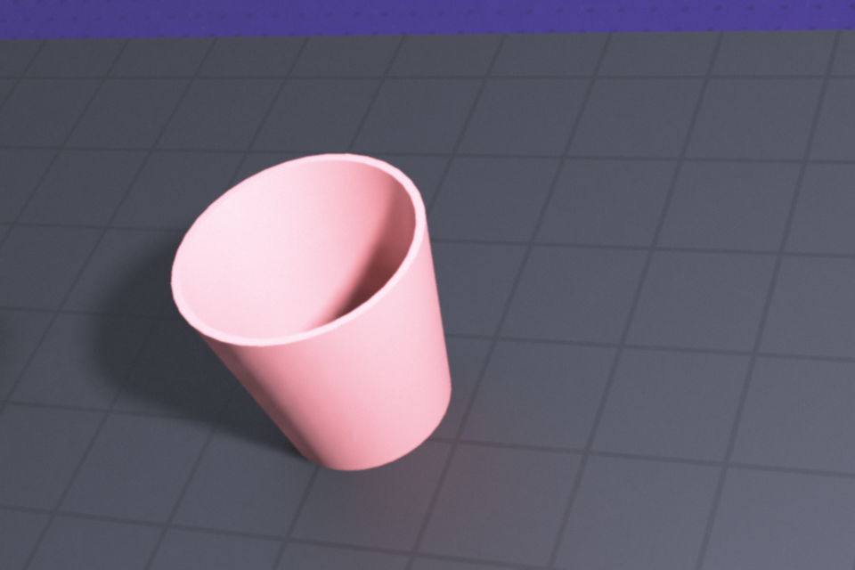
line length the cup at pixel [311, 277] to the spot at [386, 204] ... 48 millimetres
depth reading for the spot at [169, 228] ... 776 millimetres
the spot at [230, 232] camera distance ... 649 millimetres
the cup at pixel [311, 277] distance to camera ... 673 millimetres
the spot at [778, 363] distance from viewpoint ... 633 millimetres
the spot at [386, 204] distance to camera ... 643 millimetres
the spot at [233, 20] camera distance ... 2104 millimetres
